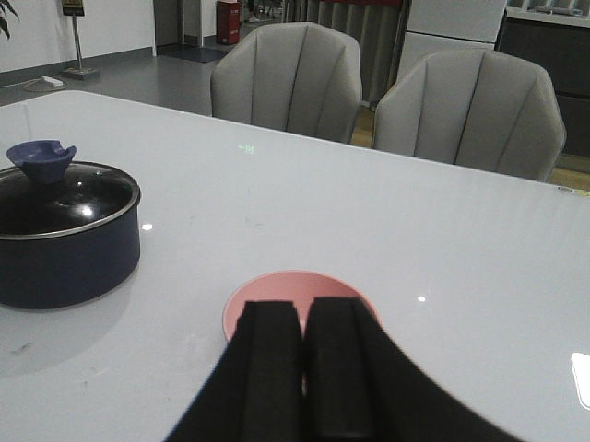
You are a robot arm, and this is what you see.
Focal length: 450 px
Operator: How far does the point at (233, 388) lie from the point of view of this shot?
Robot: ~0.079 metres.
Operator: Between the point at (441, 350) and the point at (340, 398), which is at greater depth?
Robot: The point at (441, 350).
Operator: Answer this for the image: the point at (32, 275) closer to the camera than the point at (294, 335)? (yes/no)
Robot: No.
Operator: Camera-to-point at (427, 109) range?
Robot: ~1.265 metres.
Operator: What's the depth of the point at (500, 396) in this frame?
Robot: ~0.407 metres.
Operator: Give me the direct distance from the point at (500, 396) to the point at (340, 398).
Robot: ~0.398 metres.
